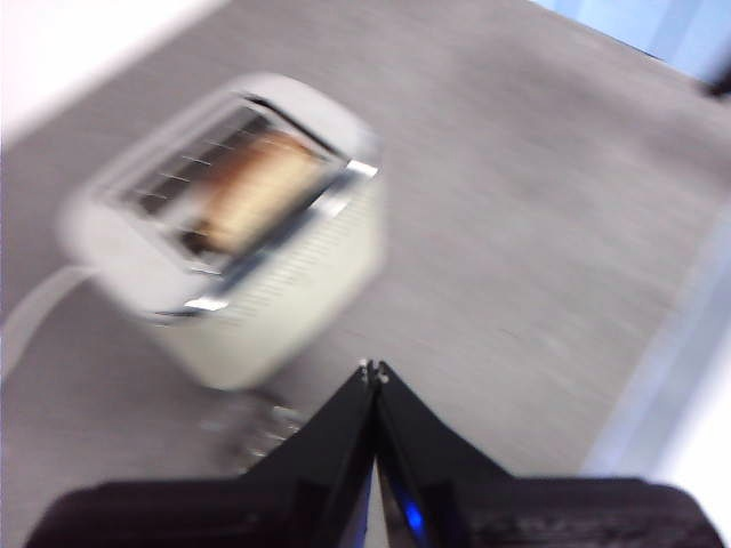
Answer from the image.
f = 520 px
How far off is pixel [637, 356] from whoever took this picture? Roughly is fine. about 54 centimetres
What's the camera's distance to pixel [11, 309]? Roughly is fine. about 57 centimetres
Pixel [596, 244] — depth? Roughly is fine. about 61 centimetres
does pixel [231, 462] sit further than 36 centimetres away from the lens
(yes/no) yes
